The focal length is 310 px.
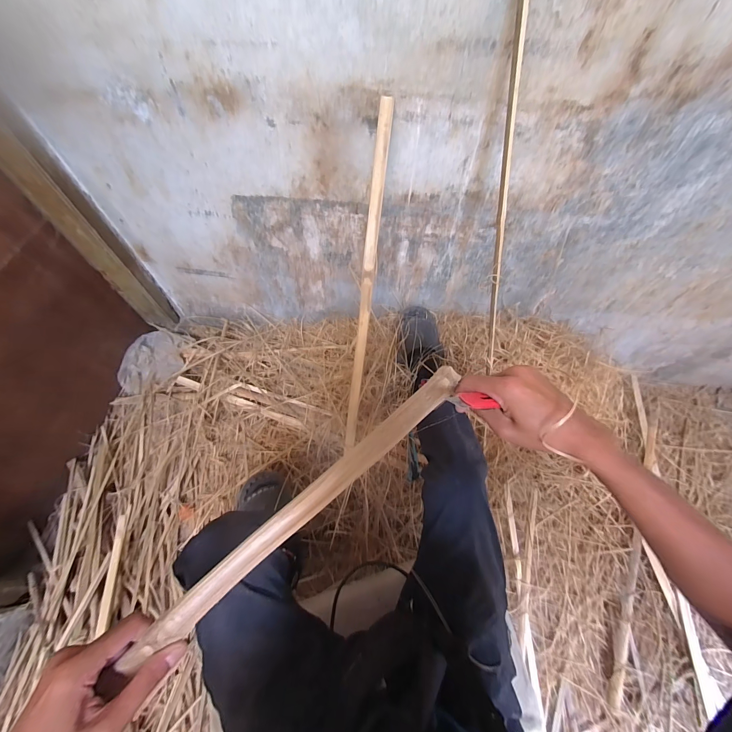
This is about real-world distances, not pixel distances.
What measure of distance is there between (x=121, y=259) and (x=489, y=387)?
3.547ft

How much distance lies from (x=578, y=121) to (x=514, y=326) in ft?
1.598

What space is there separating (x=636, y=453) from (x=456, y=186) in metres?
0.890

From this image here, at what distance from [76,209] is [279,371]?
0.649 m

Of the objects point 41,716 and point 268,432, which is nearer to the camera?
point 41,716

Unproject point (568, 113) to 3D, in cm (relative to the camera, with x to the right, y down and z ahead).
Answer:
(34.2, -42.7, 53.0)

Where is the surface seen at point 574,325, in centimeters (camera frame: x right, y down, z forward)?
(61.9, -12.1, 93.5)

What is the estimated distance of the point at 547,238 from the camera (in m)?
0.729

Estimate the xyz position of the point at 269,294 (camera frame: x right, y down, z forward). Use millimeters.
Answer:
(-313, -233, 1022)

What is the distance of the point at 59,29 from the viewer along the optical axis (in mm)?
523

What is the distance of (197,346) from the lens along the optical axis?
112.3 centimetres

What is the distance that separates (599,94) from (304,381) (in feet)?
2.999

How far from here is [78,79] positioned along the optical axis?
579mm

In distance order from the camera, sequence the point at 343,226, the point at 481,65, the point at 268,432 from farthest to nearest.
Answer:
the point at 268,432
the point at 343,226
the point at 481,65

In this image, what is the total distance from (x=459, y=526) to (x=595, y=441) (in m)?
0.226

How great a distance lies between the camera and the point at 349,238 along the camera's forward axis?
0.807m

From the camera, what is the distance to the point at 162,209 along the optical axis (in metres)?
0.809

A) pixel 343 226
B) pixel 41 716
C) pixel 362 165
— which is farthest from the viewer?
pixel 343 226

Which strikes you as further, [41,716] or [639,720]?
[639,720]

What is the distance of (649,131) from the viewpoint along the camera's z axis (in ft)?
1.748

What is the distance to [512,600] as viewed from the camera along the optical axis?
30.07 inches

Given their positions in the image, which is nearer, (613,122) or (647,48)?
(647,48)

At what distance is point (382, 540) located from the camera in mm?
810
